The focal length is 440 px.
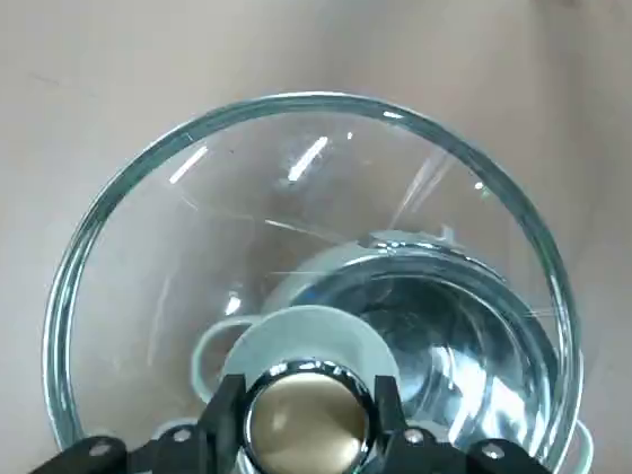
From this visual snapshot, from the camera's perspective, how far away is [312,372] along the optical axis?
130mm

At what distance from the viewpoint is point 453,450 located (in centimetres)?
10.3

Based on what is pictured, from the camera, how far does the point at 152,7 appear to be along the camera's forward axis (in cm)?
42.6

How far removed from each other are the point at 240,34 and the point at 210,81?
0.178 ft

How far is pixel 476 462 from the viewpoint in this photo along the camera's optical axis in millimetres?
95

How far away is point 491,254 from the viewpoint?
0.391m

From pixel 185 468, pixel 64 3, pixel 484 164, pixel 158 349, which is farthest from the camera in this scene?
pixel 64 3

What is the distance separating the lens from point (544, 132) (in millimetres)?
440

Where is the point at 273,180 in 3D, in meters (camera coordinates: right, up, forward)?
(-0.034, 0.046, 0.362)

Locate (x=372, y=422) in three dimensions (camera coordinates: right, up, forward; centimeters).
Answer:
(1.7, -5.5, 12.7)

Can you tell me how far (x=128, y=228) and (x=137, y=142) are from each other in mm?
123

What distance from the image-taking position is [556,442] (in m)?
0.185

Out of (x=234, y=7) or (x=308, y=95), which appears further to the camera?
(x=234, y=7)

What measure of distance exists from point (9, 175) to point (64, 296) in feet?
1.003

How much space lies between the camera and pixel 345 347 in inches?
5.85

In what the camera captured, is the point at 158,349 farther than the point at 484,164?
Yes

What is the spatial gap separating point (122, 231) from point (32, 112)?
184mm
